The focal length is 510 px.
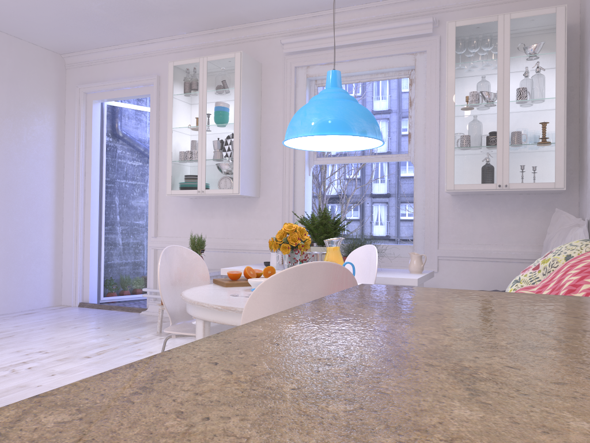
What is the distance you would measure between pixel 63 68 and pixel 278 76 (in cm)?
281

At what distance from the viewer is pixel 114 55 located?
5735 mm

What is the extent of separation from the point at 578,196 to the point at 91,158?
4983mm

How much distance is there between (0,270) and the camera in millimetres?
5291

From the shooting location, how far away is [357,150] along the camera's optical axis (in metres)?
3.07

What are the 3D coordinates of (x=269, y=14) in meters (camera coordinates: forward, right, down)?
(4.77, -0.24, -1.93)

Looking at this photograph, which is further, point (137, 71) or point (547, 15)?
point (137, 71)

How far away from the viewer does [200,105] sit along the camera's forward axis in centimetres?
481

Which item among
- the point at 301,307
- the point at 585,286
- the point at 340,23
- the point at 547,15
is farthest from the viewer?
the point at 340,23

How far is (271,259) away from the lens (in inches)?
156

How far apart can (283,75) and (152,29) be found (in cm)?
145

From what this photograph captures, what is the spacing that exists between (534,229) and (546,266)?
199cm

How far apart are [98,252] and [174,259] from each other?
149 inches

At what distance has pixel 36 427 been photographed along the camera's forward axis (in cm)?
25

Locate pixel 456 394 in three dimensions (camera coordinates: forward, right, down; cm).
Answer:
(31, 10, 11)

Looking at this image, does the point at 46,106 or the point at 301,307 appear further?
the point at 46,106

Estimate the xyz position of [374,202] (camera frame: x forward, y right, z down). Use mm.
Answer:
(7945, 1241, -291)

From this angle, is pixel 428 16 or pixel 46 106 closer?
pixel 428 16

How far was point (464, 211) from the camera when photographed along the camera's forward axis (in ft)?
13.9

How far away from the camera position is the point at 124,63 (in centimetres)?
569

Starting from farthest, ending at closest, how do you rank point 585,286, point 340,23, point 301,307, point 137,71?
point 137,71 > point 340,23 > point 585,286 > point 301,307

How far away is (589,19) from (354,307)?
12.1 feet

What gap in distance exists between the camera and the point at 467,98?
12.7 ft
